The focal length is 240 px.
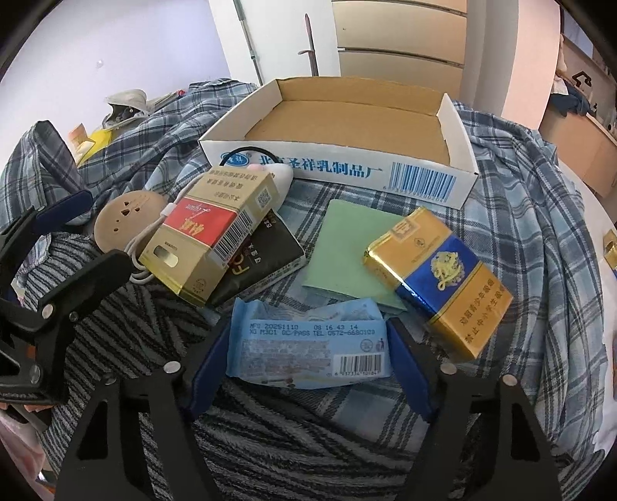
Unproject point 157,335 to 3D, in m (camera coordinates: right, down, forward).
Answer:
(-0.082, 0.043, 0.106)

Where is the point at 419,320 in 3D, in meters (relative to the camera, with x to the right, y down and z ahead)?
(0.060, 0.034, 0.114)

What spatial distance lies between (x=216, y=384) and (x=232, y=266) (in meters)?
0.071

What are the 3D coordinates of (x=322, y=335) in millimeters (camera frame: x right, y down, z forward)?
(7, 33, 97)

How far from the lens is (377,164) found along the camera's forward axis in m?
0.156

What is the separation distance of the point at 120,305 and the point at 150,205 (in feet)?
0.327

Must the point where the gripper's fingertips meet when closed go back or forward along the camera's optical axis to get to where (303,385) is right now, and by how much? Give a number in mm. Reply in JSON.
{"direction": "back", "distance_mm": 36}

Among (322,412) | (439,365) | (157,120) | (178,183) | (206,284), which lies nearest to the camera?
(439,365)

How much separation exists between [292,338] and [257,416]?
40 millimetres

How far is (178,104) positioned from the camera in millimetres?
306

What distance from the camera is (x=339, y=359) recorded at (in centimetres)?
9.2

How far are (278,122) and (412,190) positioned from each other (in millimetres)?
189

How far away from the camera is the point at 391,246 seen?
12.3 centimetres

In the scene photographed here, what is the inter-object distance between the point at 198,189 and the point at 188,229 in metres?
0.037

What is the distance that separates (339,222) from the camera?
0.154 meters

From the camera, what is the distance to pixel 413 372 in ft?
0.241

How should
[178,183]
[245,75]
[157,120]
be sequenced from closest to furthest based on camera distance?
[178,183] < [157,120] < [245,75]

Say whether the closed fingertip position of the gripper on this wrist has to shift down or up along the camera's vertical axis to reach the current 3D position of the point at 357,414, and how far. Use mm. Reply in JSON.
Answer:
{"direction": "down", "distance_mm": 40}

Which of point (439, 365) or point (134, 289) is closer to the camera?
point (439, 365)

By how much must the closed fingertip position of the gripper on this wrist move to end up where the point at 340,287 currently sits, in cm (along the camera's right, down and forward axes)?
(1.7, -2.0, 0.2)

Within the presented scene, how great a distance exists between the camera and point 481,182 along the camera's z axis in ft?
0.569

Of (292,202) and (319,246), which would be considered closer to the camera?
(319,246)

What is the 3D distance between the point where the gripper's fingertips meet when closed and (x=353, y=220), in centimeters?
7.2

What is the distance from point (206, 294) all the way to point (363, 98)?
11.83 inches

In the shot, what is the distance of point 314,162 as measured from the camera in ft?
0.570

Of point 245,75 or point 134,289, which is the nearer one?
point 134,289

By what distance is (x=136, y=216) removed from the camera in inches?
6.66
